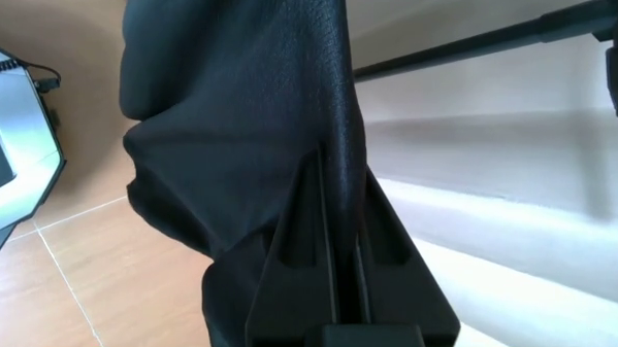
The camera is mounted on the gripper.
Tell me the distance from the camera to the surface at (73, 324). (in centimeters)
Around 107.3 centimeters
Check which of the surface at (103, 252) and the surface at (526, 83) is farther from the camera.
The surface at (103, 252)
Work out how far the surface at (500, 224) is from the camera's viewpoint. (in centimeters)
Around 61.4 centimeters
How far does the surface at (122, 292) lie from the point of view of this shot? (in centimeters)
Around 113.7 centimeters
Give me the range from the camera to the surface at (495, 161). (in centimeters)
Around 56.7 centimeters
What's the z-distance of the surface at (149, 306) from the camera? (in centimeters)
Around 119.1 centimeters
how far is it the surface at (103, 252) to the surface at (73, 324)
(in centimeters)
Around 25.6 centimeters
